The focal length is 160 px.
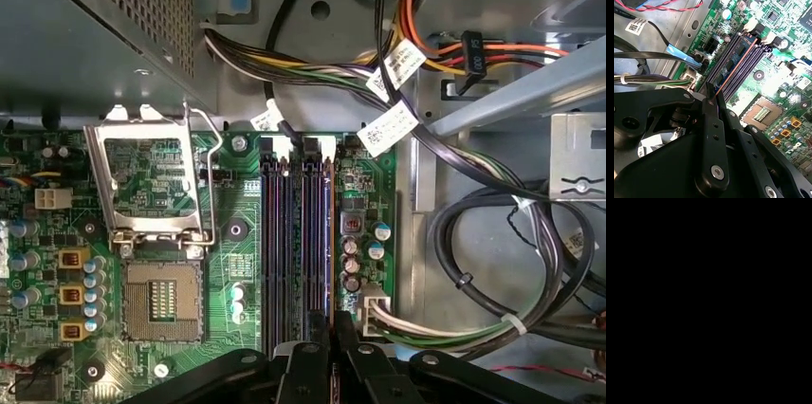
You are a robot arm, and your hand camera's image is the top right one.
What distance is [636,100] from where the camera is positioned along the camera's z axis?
81 millimetres

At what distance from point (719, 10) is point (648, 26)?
72mm

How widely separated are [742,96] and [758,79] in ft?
0.087

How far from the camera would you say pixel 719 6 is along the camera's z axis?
14.6 centimetres

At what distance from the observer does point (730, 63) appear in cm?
16.3

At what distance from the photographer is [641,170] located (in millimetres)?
56

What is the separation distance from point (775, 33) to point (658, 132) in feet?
0.464

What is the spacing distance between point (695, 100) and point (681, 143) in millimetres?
47

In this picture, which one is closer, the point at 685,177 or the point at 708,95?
the point at 685,177

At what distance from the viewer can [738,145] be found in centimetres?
8.9

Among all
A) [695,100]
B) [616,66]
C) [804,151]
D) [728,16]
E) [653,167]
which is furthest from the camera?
[804,151]

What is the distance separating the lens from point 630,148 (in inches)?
2.61

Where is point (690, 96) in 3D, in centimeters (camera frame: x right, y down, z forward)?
(-1.6, -0.2, 11.6)

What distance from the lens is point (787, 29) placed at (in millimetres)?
160

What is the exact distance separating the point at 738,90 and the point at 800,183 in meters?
0.121

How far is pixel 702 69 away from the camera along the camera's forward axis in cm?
16.0

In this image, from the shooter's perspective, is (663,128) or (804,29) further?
(804,29)

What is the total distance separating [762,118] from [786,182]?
0.433 feet

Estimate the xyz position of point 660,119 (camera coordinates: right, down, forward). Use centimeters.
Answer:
(-3.3, 1.3, 10.2)

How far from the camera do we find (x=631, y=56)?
0.127 metres

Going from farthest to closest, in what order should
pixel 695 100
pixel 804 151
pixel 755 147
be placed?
1. pixel 804 151
2. pixel 695 100
3. pixel 755 147

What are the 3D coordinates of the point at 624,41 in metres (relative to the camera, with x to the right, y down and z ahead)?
(-0.077, -0.050, 0.137)
